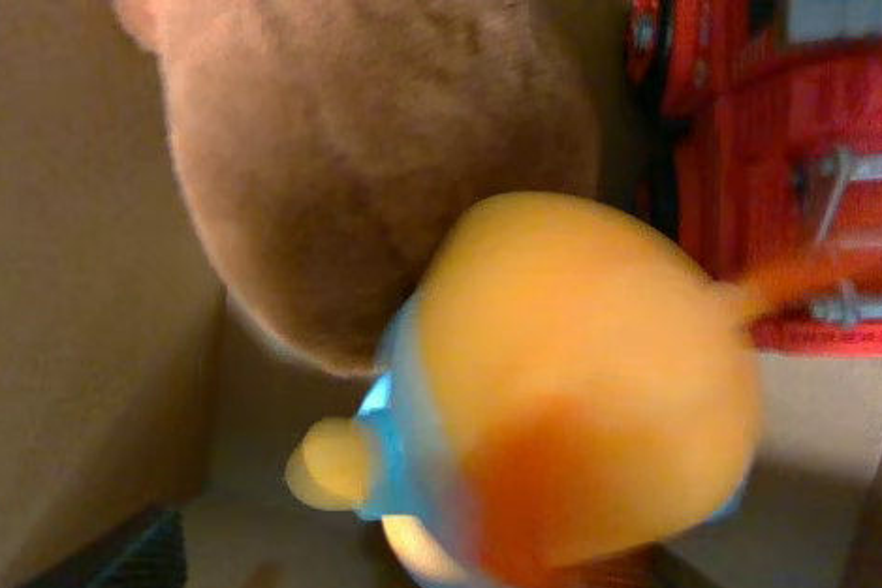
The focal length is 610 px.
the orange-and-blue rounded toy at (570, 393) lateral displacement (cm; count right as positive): 2.3
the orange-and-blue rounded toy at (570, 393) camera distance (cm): 7.3
